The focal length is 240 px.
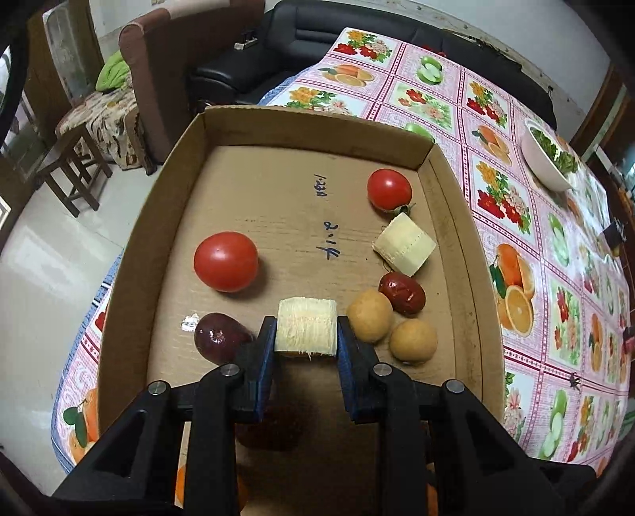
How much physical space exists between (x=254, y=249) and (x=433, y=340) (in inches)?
4.25

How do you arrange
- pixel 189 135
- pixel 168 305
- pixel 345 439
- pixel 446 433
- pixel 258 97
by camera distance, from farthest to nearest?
pixel 258 97 > pixel 189 135 > pixel 168 305 > pixel 345 439 > pixel 446 433

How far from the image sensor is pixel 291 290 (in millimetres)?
140

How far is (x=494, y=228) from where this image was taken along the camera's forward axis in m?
0.188

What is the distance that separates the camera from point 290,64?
104.2 centimetres

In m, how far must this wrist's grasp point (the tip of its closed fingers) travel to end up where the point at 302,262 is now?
0.038

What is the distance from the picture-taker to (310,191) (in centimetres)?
17.5

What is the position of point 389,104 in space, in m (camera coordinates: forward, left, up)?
(0.255, -0.107, 0.199)

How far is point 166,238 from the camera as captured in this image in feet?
0.457

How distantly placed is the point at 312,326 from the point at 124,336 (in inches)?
3.85

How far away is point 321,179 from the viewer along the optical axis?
0.182 m

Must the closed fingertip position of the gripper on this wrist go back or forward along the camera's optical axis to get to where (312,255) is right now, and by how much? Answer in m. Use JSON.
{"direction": "forward", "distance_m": 0.021}

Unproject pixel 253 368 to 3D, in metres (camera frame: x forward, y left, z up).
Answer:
(0.078, 0.018, -0.038)

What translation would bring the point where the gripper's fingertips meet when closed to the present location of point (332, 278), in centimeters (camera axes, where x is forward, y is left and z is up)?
(1.5, -1.6, 2.4)

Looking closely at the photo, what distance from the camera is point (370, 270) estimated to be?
151 mm

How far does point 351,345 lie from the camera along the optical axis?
0.308 ft

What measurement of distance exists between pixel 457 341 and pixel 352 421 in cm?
8.7

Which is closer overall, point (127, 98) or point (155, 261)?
point (155, 261)

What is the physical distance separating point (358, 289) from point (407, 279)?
0.030m

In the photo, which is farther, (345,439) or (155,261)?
(155,261)

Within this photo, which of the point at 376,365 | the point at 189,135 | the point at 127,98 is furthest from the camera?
the point at 127,98

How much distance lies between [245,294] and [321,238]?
0.196 feet

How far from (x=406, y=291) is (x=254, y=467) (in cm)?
13.0

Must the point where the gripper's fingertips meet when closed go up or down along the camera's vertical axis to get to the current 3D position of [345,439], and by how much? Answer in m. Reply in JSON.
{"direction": "down", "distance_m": 0.061}

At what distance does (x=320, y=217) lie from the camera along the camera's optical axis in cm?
16.5

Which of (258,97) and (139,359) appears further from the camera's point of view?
(258,97)

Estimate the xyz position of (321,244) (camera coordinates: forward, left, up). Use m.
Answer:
(0.155, -0.010, 0.010)
